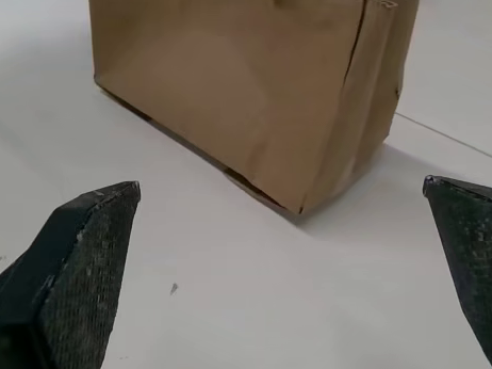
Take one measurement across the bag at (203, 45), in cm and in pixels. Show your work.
Actual size ≈ 22.6 cm
Endpoints: (90, 9), (395, 107)
Size in pixels = √((395 − 90)² + (107 − 9)²) = 320 px
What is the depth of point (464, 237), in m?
0.085
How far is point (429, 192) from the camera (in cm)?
10.0
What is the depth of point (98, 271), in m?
0.077
